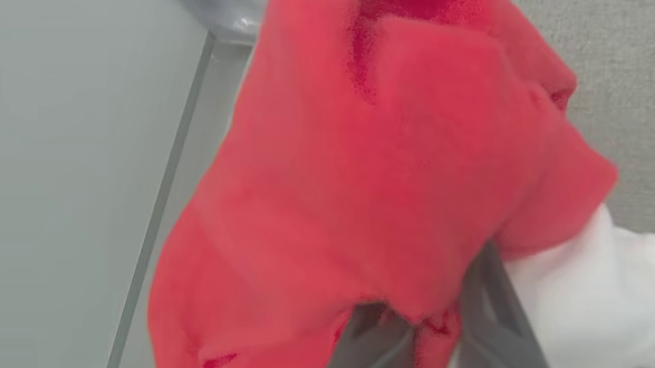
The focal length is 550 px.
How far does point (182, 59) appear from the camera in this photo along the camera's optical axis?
26.00 inches

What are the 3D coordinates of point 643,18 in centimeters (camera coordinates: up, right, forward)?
(8.9, 16.4, 26.1)

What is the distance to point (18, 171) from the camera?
51.8 cm

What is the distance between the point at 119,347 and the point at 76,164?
0.20 meters

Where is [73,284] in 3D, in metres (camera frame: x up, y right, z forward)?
(-0.097, -0.236, 0.580)

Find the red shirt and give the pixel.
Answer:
(377, 196)

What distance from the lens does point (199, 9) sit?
0.68 meters

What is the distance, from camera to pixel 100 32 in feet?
1.88

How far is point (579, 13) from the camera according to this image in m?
0.27

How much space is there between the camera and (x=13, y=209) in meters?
0.52

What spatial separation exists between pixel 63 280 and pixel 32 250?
46 millimetres

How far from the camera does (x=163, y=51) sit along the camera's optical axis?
644mm

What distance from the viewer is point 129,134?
618 millimetres
